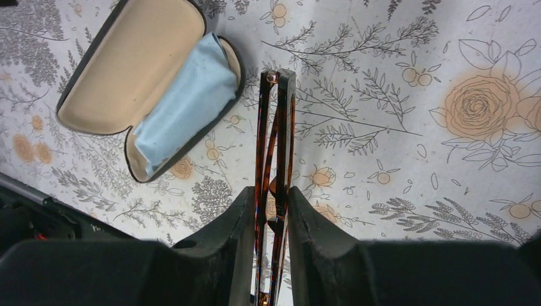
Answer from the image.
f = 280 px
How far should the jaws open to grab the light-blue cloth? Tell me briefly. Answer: The estimated width of the light-blue cloth is 4.3cm.
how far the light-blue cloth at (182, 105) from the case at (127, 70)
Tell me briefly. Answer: From the light-blue cloth to the case it is 5.8cm.
